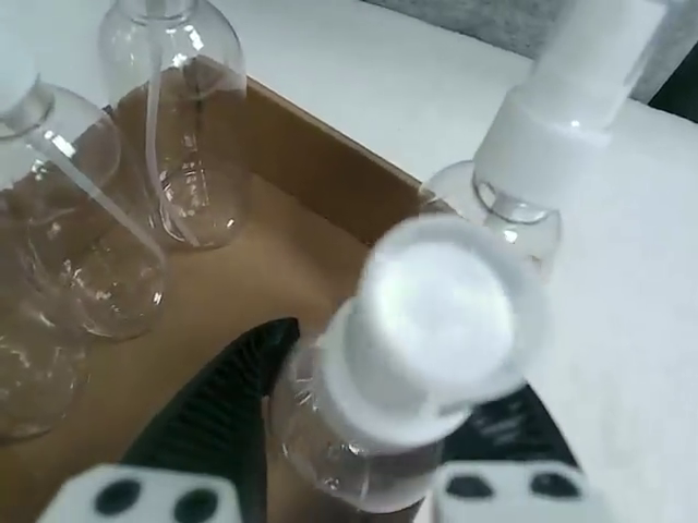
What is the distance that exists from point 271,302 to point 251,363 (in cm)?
10.0

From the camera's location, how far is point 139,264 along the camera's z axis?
19.6cm

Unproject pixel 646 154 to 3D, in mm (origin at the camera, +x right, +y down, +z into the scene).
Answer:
(162, -61, 278)

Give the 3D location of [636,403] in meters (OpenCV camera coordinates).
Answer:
(0.118, 0.060, 0.210)

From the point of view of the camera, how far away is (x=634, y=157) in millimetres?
275

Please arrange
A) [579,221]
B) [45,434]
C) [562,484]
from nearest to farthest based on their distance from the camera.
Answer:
[562,484]
[45,434]
[579,221]

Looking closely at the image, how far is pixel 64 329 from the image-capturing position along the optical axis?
0.18m

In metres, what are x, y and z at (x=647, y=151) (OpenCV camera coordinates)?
(0.163, -0.062, 0.279)

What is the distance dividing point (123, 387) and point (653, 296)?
237 mm

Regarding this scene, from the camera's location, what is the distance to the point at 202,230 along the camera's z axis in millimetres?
209

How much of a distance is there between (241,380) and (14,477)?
4.86 inches

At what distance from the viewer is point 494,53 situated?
299mm

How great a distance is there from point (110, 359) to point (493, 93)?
23.9 centimetres

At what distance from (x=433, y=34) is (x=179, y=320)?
0.720ft

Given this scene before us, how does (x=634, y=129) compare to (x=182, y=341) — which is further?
(x=634, y=129)

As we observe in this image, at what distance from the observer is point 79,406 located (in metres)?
0.18

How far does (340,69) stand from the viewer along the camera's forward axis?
10.62 inches

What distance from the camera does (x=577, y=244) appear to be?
0.791ft

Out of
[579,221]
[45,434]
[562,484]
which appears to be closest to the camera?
[562,484]

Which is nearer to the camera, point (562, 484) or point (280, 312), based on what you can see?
point (562, 484)

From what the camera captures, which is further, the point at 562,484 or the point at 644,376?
the point at 644,376

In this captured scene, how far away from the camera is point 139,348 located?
0.19m

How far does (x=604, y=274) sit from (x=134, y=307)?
0.21 m
